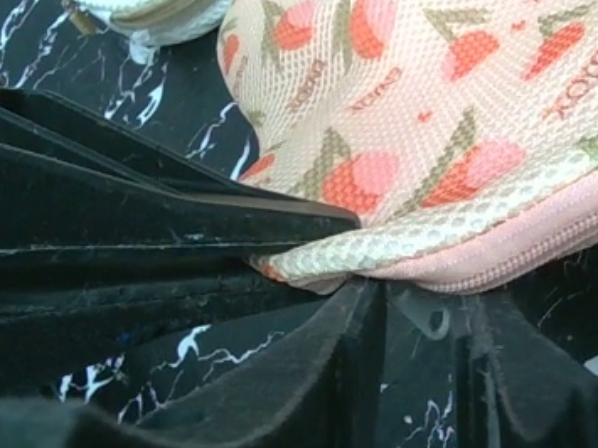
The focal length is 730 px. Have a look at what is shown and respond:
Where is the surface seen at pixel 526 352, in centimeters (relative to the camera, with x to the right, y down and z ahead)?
(3.0, 1.7, 9.2)

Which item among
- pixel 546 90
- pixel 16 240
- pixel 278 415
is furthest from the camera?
pixel 546 90

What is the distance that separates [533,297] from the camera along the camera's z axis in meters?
0.270

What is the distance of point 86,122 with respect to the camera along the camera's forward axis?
0.561 ft

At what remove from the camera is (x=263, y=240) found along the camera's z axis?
0.143 m

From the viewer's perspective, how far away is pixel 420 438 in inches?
11.14

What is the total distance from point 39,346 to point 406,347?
194 millimetres

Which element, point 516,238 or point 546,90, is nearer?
point 516,238

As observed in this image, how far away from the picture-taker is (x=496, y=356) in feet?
0.301

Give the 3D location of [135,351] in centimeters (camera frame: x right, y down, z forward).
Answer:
(-7.7, 6.2, 38.9)

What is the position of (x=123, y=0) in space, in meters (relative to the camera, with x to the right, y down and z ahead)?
(-0.093, -0.123, 0.424)

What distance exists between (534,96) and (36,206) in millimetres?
92

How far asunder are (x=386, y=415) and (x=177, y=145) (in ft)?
0.642

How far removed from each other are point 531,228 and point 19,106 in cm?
11.0

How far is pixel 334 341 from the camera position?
0.102 m

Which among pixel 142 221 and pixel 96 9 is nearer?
pixel 142 221

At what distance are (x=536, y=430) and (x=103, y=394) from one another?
0.356 m

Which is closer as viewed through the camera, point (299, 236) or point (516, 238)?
point (516, 238)

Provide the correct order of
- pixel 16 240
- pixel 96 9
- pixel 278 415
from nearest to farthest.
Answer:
pixel 278 415, pixel 16 240, pixel 96 9

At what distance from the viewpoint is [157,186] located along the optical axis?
0.149 m

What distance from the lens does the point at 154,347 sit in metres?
0.382

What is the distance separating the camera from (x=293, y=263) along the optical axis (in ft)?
0.472

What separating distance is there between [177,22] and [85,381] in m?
0.196
